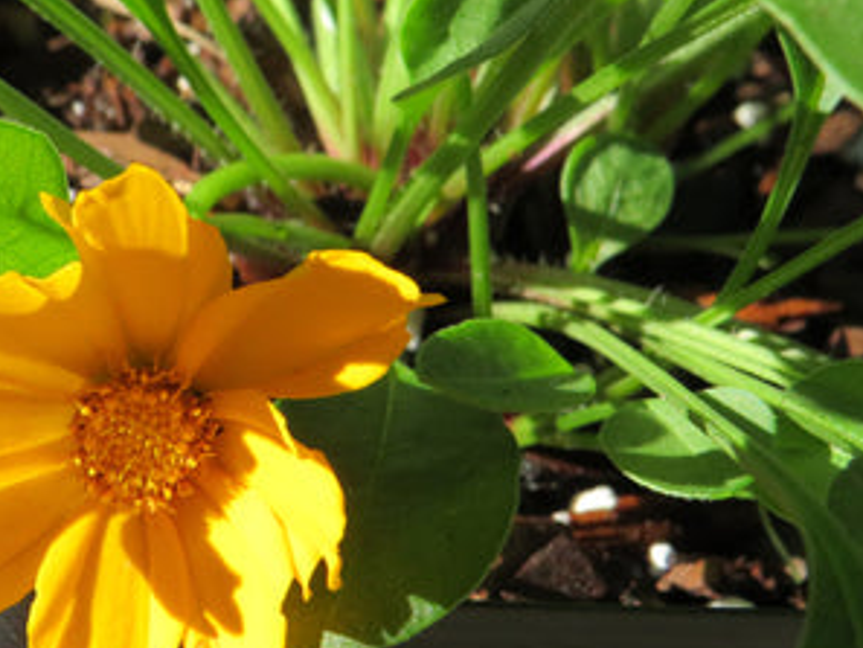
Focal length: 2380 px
Any idea how wide the orange flower center is?
0.010 m.
How far is the orange flower center at (143,437) from the yellow petal at (91,640)?
0.015 m.
Looking at this photo, what's the depth of the flower head?
0.168 m.
